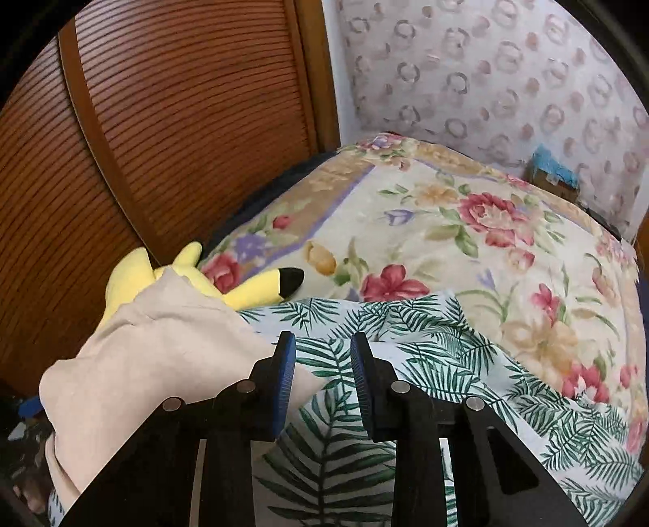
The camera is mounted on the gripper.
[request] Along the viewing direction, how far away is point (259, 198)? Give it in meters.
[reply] 0.654 m
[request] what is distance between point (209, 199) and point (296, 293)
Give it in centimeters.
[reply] 40.7 cm
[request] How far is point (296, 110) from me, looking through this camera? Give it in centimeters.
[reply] 74.3 cm
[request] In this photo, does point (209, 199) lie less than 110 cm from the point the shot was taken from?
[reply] Yep
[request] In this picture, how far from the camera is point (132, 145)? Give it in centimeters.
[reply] 39.0 cm
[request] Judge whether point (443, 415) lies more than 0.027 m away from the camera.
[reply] Yep
